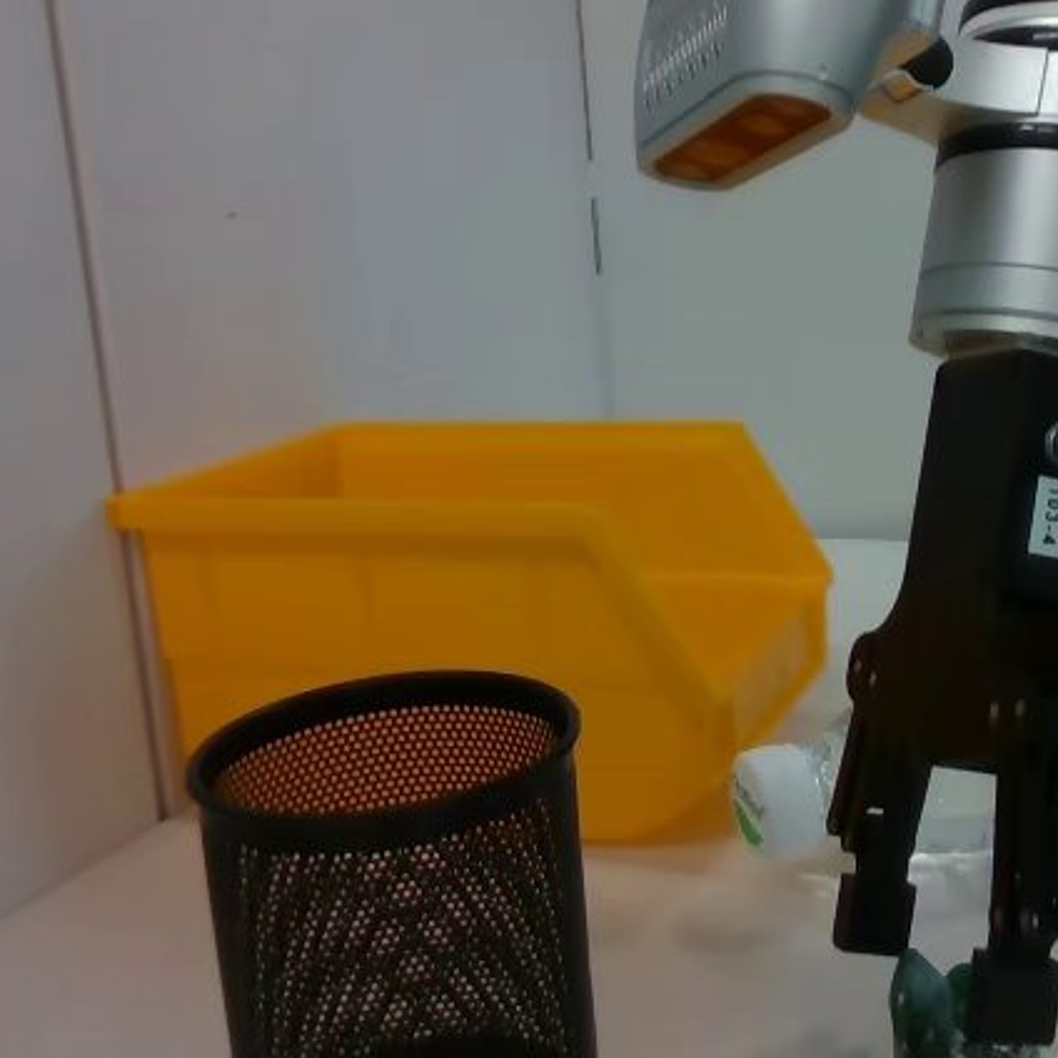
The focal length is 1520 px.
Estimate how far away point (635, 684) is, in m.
0.474
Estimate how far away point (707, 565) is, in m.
0.597
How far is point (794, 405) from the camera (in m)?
0.875
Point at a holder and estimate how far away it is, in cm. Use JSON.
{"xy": [397, 884], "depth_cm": 30.3}
